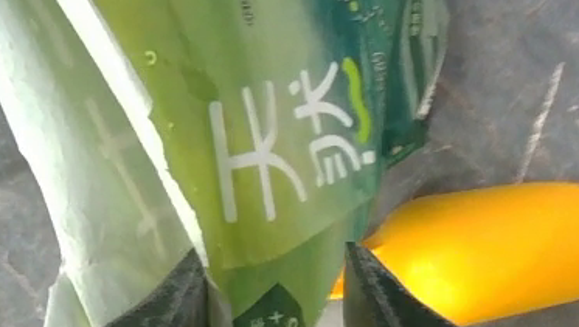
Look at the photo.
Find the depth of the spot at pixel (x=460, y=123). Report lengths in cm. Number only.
31.8
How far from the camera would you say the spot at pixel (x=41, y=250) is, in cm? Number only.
36.5
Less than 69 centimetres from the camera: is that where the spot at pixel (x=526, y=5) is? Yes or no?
Yes
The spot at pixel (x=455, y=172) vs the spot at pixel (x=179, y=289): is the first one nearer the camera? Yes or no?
No
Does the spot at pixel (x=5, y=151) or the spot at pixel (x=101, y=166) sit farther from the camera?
spot at pixel (x=5, y=151)
